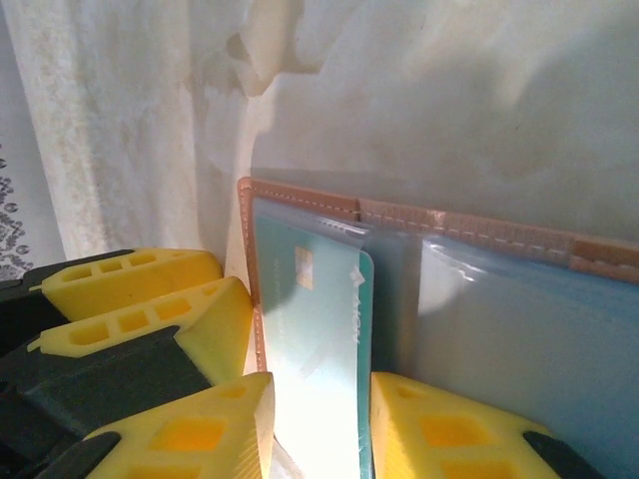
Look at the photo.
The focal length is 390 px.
Pixel (502, 212) nearer to the lens than pixel (284, 100)? Yes or no?
Yes
Tell me how far into the scene pixel (22, 133) sits, measured from the camera. (in cm) Number only.
52.3
Tell me the distance from the viewpoint to pixel (628, 285). (in cm) Number only.
5.9
How far away does pixel (207, 259) sit from the point where this was shot? (in cm) Number only.
16.3
Tell me if pixel (588, 393) is farther away than pixel (50, 276). Yes or no?
No
how far between pixel (588, 393) and pixel (207, 259)
(in cm) Number only.
13.6
